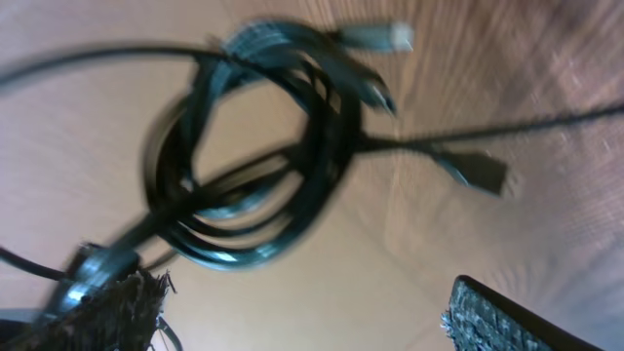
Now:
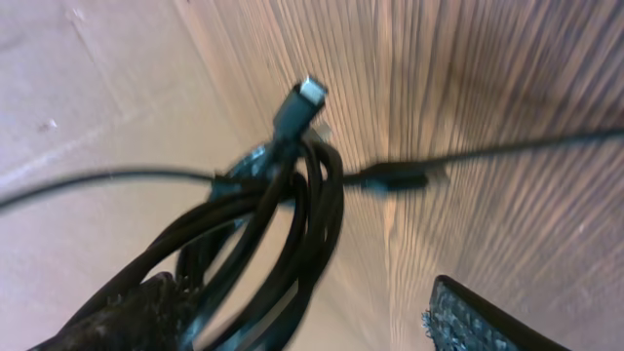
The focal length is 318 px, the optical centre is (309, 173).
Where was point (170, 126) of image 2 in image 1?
out of view
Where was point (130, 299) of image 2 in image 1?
on the gripper
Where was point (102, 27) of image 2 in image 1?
out of view
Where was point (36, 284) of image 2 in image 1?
[26, 171]
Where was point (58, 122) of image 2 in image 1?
out of view
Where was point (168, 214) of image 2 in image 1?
[154, 98]
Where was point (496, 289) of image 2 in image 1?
[527, 153]
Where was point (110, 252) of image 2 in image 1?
[98, 139]
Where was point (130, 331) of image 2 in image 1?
on the gripper
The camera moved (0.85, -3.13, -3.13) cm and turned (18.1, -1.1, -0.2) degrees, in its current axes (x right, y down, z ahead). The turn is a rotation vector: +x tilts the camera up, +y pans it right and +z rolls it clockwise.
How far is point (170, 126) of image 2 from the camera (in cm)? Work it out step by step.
Same point in image 1: out of view, so can't triangulate
Depth by eye: about 51.4 cm
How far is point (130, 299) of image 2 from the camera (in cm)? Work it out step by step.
Same point in image 1: it moves with the camera, so can't triangulate
Depth by eye: about 7.1 cm
